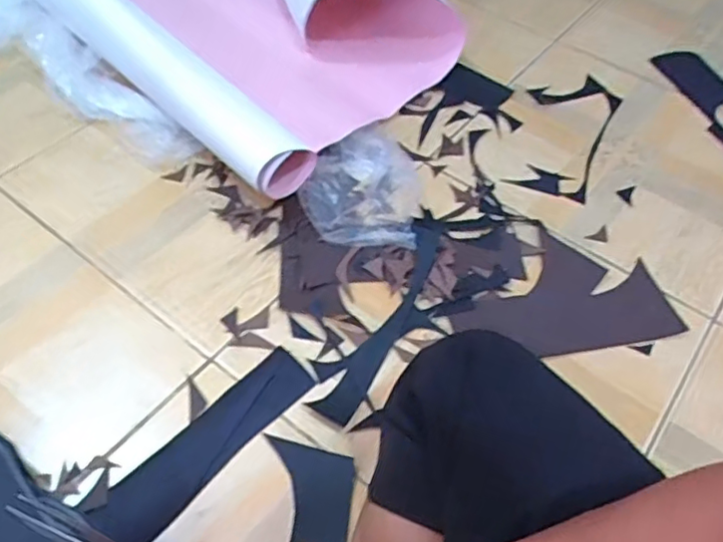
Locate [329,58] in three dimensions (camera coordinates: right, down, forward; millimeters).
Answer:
(-49, -327, 934)

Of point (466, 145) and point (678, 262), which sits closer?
point (678, 262)

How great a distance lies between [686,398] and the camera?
63.9 centimetres

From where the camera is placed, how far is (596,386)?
644 mm

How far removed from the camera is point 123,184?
77.7cm

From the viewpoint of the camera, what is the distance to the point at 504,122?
0.886 metres

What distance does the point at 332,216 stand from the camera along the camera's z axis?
733 mm

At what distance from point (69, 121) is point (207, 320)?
38.7cm

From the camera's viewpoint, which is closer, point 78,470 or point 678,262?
point 78,470

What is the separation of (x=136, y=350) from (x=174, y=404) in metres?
0.079

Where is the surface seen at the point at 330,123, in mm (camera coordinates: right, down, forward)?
(-52, -249, 1023)

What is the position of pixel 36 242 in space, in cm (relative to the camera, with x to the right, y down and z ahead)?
(-38.5, -3.4, 71.1)

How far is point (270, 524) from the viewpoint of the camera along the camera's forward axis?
539mm

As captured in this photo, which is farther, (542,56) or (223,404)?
(542,56)

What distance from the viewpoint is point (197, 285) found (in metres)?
0.693

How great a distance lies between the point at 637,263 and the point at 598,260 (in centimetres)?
4.6

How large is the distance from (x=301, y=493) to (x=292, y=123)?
0.676 m

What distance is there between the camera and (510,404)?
0.462 m

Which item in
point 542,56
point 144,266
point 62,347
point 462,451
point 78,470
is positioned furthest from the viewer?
point 542,56

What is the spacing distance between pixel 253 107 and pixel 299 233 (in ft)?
0.597

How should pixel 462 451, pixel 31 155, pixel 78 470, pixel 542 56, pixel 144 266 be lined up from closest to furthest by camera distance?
pixel 462 451 → pixel 78 470 → pixel 144 266 → pixel 31 155 → pixel 542 56

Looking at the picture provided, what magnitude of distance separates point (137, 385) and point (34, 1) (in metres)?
0.721

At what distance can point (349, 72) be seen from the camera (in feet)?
3.091
